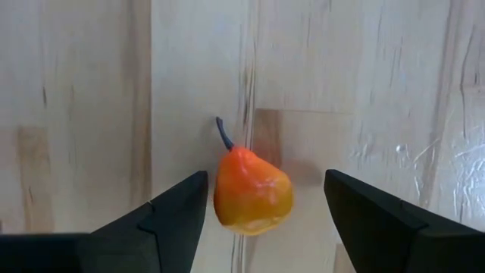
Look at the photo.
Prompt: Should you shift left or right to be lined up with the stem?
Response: left

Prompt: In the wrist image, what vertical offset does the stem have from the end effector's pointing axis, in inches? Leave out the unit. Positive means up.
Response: 0.6

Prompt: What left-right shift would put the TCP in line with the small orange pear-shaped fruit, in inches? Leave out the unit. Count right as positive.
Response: -0.3

